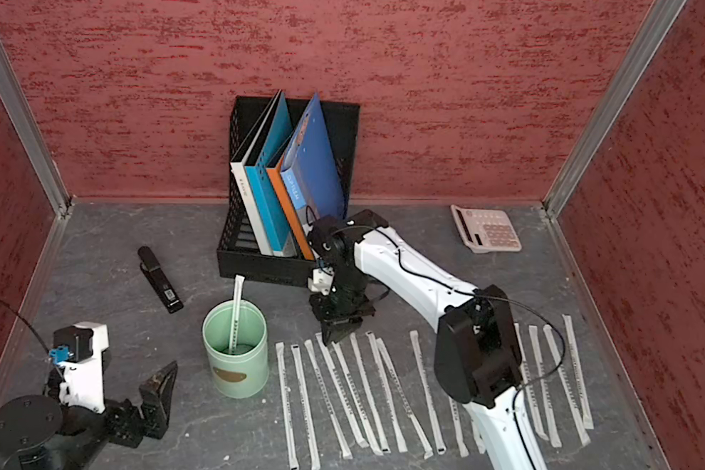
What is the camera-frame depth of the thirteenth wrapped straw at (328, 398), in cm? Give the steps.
Edge pixels: (307, 338), (349, 457)
Physical span ≈ 22.8 cm
Span in pixels = √((349 - 307)² + (457 - 338)²) = 126 px
Focal length ≈ 520 px
Depth = focal length · physical span / span in pixels = 520 · 22.8 / 126 = 94.1 cm
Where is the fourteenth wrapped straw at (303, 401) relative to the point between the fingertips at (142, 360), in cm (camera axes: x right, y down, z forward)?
21.2, 13.0, 27.2
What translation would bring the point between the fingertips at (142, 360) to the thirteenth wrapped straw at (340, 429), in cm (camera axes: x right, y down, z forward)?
27.4, 16.9, 24.3
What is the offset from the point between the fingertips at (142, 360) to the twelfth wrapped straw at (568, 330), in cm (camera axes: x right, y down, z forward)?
73.5, 1.8, 36.5
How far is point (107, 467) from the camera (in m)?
0.852
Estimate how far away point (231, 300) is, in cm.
86.8
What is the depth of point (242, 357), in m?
0.814
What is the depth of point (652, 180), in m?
0.947
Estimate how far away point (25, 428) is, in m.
0.441
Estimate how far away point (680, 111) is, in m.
0.880
